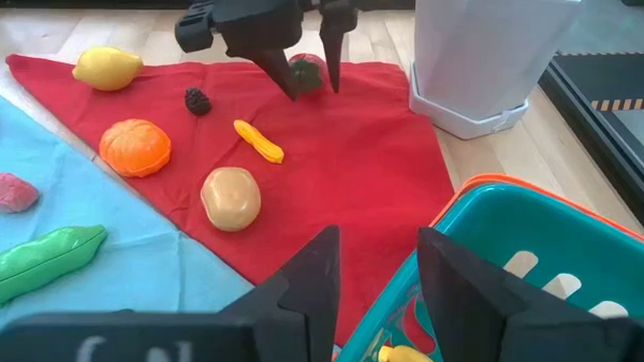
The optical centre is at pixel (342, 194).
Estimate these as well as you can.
### Find the small toy berry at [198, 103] in the camera frame (x right, y down, z forward) and report its coordinates in centimeters.
(-14.1, -8.7, 34.1)

